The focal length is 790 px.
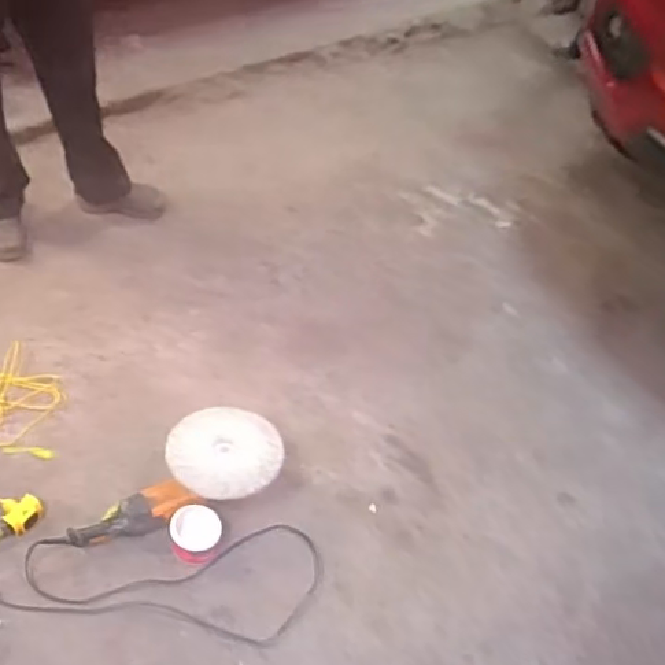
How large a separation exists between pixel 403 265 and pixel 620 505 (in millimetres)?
899

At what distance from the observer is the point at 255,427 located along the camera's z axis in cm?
163.8

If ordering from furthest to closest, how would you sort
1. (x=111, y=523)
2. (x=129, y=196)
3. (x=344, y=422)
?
1. (x=129, y=196)
2. (x=344, y=422)
3. (x=111, y=523)

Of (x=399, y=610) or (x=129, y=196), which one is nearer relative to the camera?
(x=399, y=610)

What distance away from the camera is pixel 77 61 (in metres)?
1.90

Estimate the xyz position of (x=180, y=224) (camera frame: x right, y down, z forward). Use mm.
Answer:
(-442, -294, 2315)

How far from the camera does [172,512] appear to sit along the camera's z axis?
158.2 cm

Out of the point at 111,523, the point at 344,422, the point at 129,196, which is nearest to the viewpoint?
the point at 111,523

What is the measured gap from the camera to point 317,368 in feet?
6.58

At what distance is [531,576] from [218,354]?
87.4cm

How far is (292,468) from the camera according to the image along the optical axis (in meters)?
1.78

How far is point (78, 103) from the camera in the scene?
6.559ft

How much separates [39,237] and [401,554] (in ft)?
4.12

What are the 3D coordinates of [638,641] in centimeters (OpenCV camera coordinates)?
(63.8, 66.0, 172.4)

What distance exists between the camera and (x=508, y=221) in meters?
2.52

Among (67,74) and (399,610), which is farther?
(67,74)

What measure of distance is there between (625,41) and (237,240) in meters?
0.98

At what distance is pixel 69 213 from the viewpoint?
2189 mm

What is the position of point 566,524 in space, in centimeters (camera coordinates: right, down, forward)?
(51.4, 44.2, 185.6)

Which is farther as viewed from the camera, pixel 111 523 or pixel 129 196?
pixel 129 196

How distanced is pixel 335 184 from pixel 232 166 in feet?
1.05

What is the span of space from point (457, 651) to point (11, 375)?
117.7cm

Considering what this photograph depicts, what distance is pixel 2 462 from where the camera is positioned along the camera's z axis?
1.62 metres
